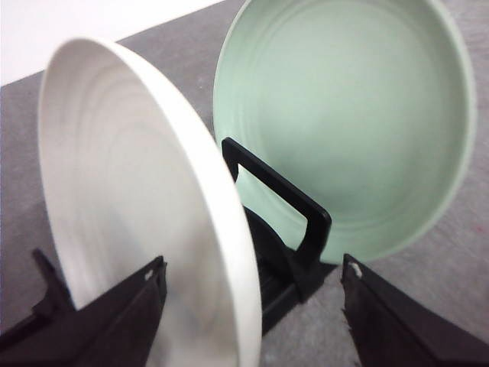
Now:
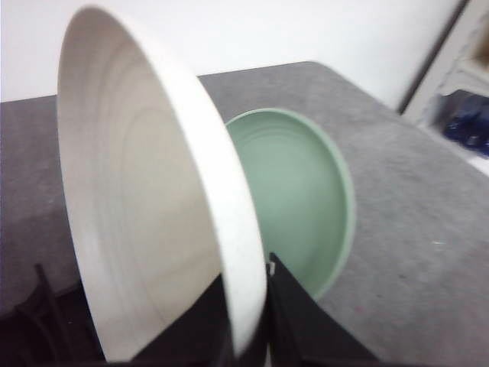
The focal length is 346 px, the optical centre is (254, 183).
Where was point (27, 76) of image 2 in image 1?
[13, 52]
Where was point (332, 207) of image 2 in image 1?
[428, 77]
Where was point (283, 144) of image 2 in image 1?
[327, 13]
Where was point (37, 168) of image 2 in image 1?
hidden
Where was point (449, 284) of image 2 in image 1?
out of view
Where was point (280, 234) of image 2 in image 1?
[351, 146]
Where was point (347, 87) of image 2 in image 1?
out of view
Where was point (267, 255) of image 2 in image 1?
[337, 181]
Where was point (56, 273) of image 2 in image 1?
hidden
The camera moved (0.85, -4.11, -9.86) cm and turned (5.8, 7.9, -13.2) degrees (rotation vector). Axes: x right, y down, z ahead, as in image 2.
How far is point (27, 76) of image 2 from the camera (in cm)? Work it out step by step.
Same point in image 1: (13, 52)
Lens distortion: small
Corrected for the turn = (13, 52) rotated by (-5.8, -7.9, 13.2) degrees = (-16, 19)
Parallax in y = 19 - 76 = -57 px
Pixels from centre = 19 - 183 = -164 px
Depth = (focal length * move down - pixels from centre * move ahead) / parallax = (346 * (-4.11) - (-164) * (-9.86)) / (-57) = (-1422.06 - 1617.04) / (-57) = -3039.1 / (-57) = 53.3 cm
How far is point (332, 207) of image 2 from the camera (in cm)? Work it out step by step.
Same point in image 1: (428, 77)
Lens distortion: small
Corrected for the turn = (428, 77) rotated by (-5.8, -7.9, 13.2) degrees = (383, 153)
Parallax in y = 153 - 207 = -54 px
Pixels from centre = 153 - 183 = -30 px
Depth = (focal length * move down - pixels from centre * move ahead) / parallax = (346 * (-4.11) - (-30) * (-9.86)) / (-54) = (-1422.06 - 295.8) / (-54) = -1717.86 / (-54) = 31.8 cm
